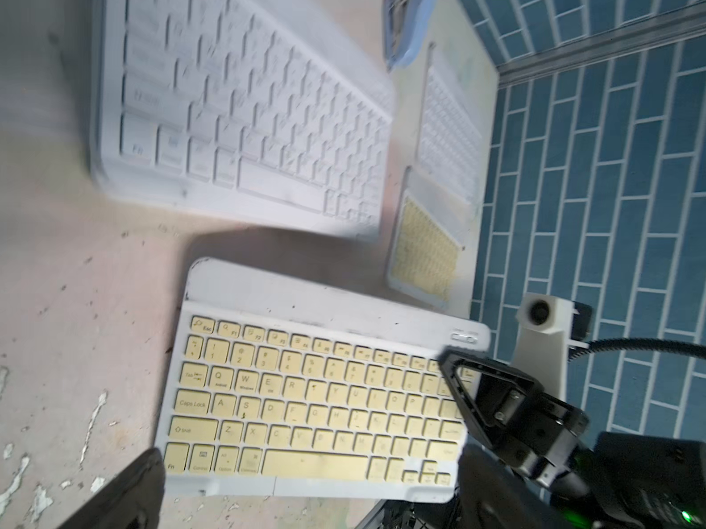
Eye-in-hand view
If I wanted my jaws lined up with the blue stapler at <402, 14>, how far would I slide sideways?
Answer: right 4 in
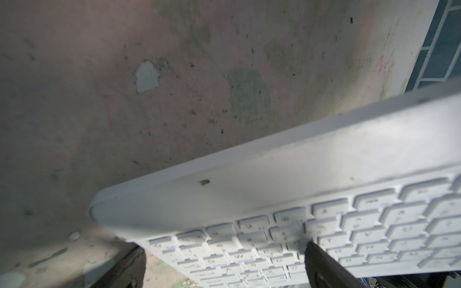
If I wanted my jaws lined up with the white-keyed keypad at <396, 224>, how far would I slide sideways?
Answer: right 3 in
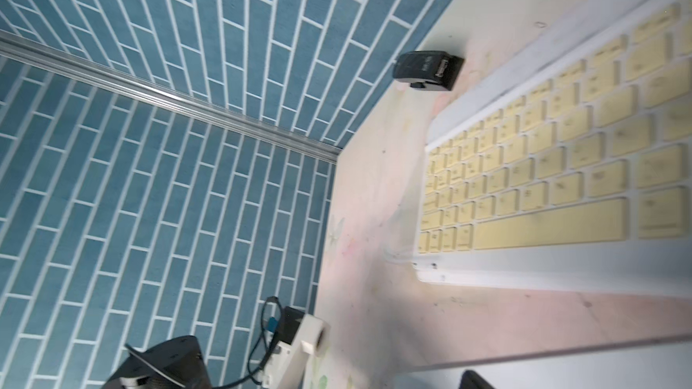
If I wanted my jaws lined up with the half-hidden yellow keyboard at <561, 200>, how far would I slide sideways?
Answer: right 5 in
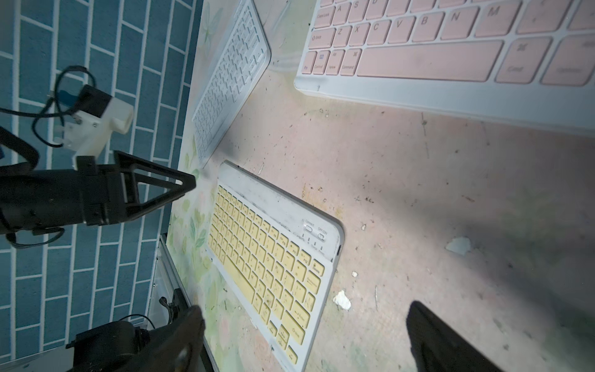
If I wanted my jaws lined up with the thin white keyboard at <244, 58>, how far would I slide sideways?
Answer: left 3 in
